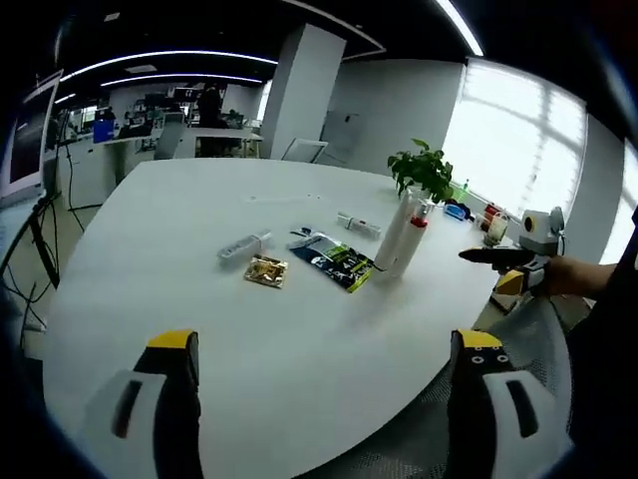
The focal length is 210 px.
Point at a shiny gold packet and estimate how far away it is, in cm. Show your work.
Pixel: (264, 269)
Edges: (248, 266), (284, 276)
Size in the image = sqrt((284 - 248)**2 + (276 - 266)**2) = 37 px
Real size ~ 6.3 cm
Distance from the camera = focal length * real size / size in the image = 210 * 6.3 / 37 = 35.8 cm
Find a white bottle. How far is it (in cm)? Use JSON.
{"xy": [413, 234], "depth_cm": 36.4}
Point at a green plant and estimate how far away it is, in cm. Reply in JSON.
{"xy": [422, 169], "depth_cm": 91.3}
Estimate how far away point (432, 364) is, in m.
0.24
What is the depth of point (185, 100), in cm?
321.0
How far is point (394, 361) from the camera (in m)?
0.24
